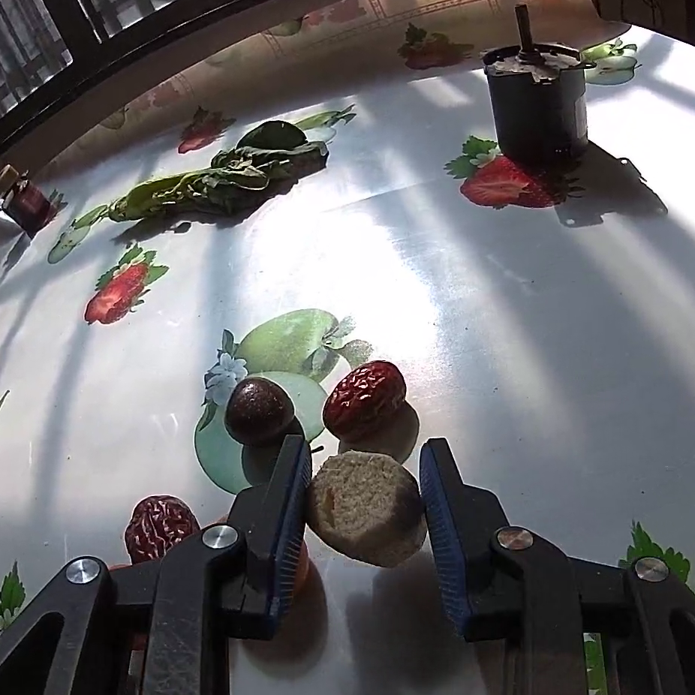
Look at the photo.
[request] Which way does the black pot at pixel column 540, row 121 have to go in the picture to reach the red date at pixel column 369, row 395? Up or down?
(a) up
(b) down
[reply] b
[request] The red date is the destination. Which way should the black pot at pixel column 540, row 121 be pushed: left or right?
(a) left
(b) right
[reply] a
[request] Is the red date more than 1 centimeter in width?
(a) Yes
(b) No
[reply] a
